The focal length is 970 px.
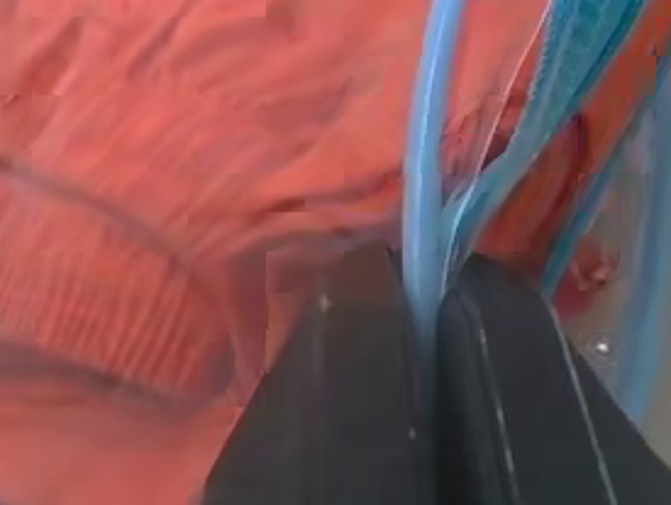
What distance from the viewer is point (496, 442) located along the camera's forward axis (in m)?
0.066

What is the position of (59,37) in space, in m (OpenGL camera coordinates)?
(-0.051, 0.040, -0.179)

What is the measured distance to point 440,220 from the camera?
8.7 centimetres

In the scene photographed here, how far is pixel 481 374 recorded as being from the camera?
7.2cm

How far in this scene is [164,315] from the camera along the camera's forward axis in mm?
142

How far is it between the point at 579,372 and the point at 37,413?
0.105m

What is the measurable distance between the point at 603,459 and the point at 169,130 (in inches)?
3.88

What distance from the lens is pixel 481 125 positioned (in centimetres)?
9.3

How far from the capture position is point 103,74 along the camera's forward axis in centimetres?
16.6

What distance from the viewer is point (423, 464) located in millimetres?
65

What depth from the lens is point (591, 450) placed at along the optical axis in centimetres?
6.6

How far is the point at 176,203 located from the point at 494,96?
60mm

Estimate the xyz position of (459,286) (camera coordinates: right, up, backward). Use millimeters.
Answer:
(11, -3, -82)

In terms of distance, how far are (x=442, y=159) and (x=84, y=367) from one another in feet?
0.264

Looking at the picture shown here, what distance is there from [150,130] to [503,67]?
7.2 centimetres

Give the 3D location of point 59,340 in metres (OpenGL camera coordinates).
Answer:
(-0.042, -0.013, -0.150)

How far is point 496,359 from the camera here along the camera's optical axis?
7.2cm
